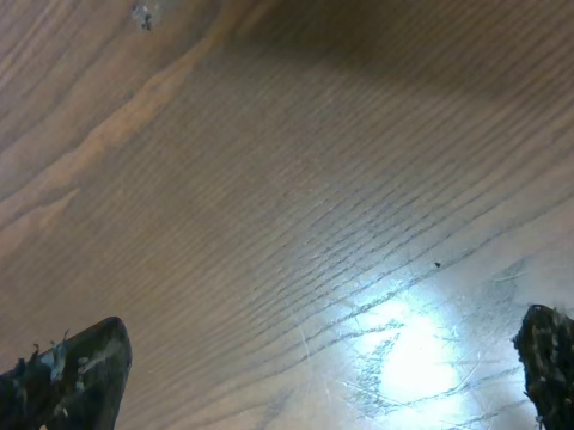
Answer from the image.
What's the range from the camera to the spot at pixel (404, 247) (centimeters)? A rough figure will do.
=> 21 cm, roughly.
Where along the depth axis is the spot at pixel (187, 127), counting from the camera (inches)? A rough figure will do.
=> It's roughly 9 in from the lens.
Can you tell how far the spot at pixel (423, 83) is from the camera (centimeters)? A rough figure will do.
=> 19 cm or so.
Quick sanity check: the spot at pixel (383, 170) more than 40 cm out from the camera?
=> no
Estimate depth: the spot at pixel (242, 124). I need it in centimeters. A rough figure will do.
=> That's 21 cm.
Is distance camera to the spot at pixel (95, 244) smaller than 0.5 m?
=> yes
